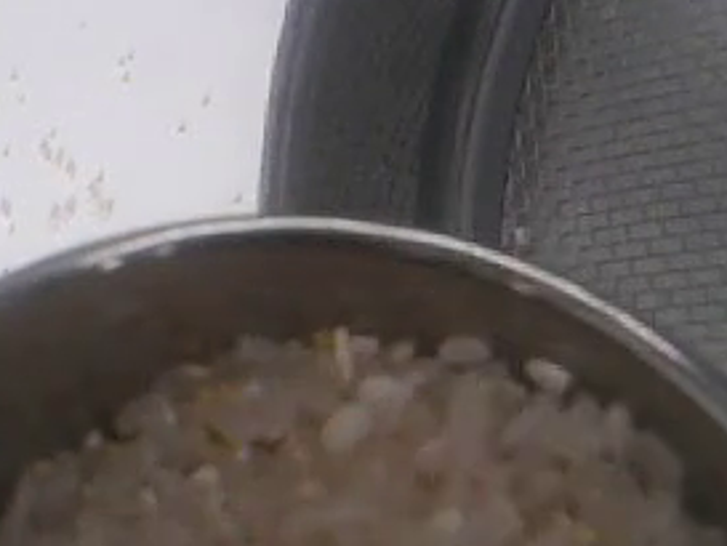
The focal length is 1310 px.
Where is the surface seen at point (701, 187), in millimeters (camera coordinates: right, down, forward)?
(48, -12, 190)

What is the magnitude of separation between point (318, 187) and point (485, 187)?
34 millimetres

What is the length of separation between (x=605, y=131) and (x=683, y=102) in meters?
0.012

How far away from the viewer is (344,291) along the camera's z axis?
0.098 metres

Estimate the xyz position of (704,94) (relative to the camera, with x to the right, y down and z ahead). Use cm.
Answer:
(4.8, -2.5, 19.0)

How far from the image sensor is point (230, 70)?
252 mm

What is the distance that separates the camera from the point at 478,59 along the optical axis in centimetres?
20.1

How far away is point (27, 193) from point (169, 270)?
0.202 metres

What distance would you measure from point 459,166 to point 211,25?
0.075 metres

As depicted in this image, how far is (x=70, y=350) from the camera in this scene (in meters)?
0.097

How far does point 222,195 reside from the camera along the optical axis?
25.5cm

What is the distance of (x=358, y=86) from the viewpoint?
185mm

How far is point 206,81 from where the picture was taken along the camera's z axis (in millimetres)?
256

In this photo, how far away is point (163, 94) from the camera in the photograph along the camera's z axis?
0.263 metres

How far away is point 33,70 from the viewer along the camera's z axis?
28.6cm

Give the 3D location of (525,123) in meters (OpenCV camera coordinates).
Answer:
(0.025, -0.023, 0.203)
